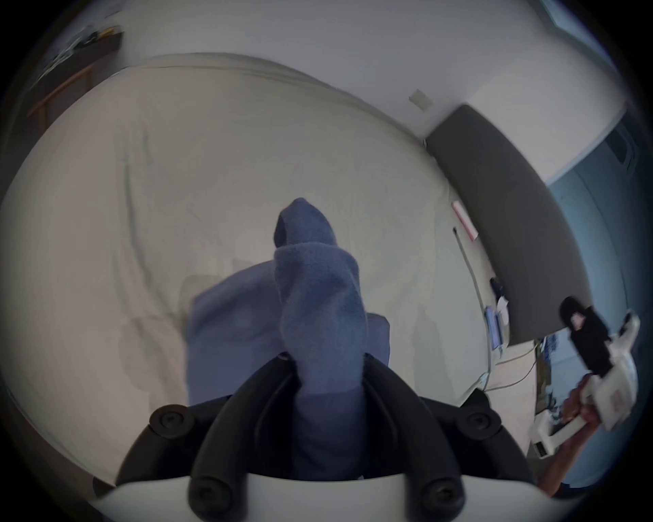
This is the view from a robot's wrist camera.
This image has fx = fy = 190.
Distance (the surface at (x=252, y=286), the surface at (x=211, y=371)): 0.11 m.
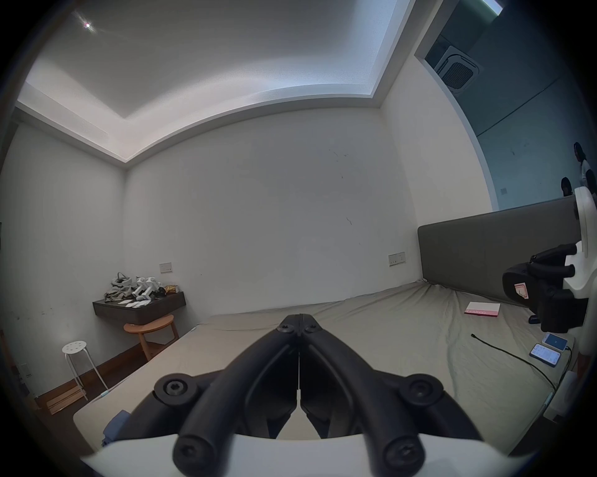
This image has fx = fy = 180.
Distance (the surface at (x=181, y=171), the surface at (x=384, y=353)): 2.15 m.
